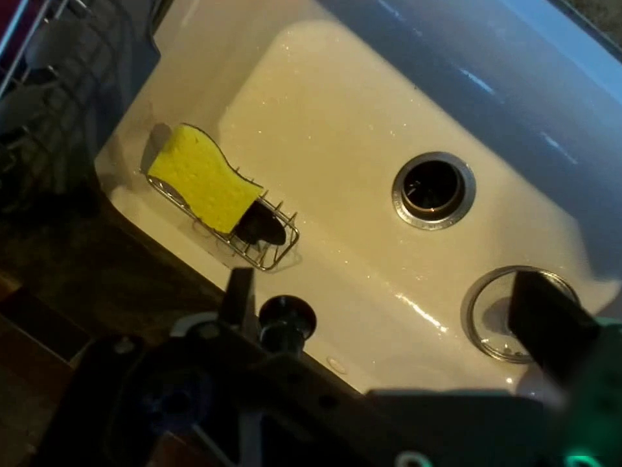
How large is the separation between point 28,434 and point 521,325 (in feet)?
1.389

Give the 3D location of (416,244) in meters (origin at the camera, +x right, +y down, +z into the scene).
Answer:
(0.155, 0.017, 0.706)

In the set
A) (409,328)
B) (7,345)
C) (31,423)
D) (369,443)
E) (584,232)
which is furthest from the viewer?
(409,328)

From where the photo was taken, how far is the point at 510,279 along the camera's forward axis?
0.700 m

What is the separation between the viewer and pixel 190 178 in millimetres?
525

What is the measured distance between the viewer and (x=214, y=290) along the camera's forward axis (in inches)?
20.52

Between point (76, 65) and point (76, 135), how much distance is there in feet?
0.208

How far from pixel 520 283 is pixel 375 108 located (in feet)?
1.705

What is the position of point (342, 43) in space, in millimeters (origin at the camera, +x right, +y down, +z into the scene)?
(40, -245, 617)

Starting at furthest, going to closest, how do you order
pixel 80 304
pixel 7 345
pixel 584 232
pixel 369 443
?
pixel 584 232 → pixel 80 304 → pixel 7 345 → pixel 369 443

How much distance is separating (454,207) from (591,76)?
266 millimetres

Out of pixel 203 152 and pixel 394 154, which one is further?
pixel 394 154

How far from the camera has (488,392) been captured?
2.416ft

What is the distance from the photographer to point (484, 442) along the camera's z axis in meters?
0.084

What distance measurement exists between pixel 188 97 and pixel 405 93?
0.283m

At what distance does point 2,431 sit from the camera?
0.389m

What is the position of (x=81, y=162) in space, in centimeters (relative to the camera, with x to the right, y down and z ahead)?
(-21.9, -6.8, 44.5)

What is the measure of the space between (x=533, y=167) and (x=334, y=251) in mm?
293

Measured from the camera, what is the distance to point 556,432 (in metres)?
0.077

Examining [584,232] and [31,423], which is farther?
[584,232]

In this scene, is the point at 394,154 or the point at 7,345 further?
the point at 394,154

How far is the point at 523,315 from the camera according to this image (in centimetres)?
15.5

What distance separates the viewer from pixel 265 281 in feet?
2.325
